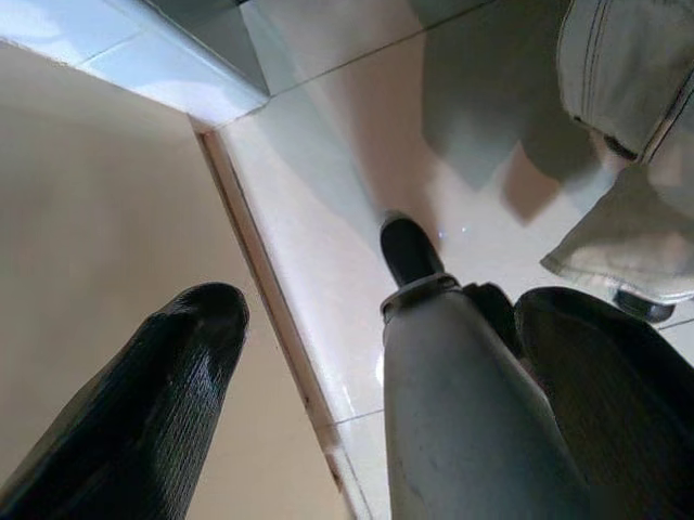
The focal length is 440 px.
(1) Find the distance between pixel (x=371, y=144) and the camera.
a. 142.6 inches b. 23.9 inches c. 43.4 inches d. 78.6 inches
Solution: b
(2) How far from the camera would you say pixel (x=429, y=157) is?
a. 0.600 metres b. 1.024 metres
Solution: a
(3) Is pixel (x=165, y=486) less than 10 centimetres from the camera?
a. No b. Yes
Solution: b
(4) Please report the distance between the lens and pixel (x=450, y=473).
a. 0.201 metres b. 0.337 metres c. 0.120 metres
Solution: c
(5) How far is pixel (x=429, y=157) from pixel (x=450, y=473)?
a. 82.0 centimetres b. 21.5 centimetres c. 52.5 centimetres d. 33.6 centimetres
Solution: c
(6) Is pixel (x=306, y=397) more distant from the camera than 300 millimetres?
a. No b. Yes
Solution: b
